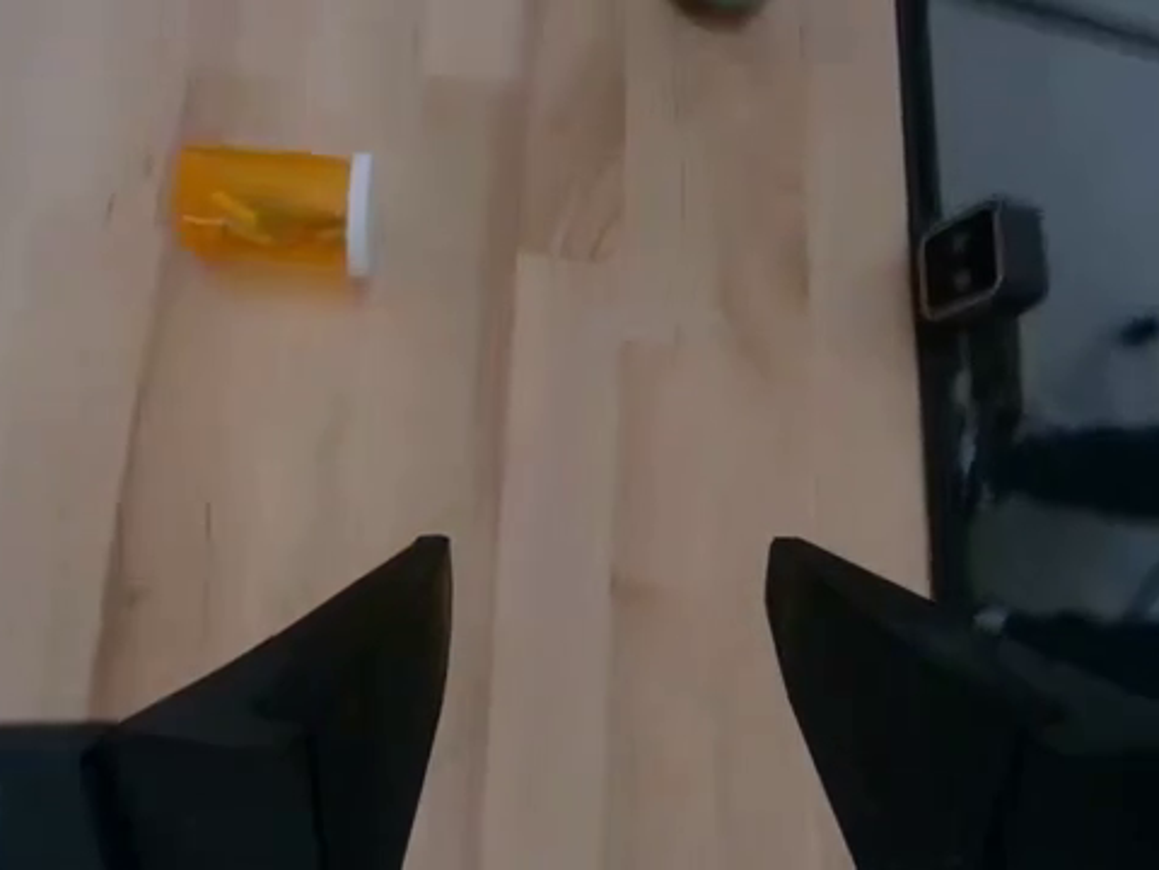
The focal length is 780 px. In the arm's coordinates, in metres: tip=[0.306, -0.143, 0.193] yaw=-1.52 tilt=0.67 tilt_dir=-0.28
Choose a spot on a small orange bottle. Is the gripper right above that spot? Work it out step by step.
Small orange bottle: pixel (266, 204)
Where the gripper would land: (447, 635)
Error right in the picture ≈ -0.075 m
Error up in the picture ≈ 0.146 m
Picture right, in the arm's axes = (cos(yaw), sin(yaw)) = (cos(-1.52), sin(-1.52)) = (0.051, -0.999)
Picture up, in the arm's axes = (-sin(yaw), cos(yaw)) = (0.999, 0.051)
Move = error right × picture right + error up × picture up = -0.075 × (0.051, -0.999) + 0.146 × (0.999, 0.051) = (0.142, 0.082) m
Target = tip + move = (0.306, -0.143) + (0.142, 0.082) = (0.448, -0.061) m
Length of the move = √(0.142² + 0.082²) = 0.164 m
Lined up (within 0.02 m)? 0.164 ≥ 0.02, so no
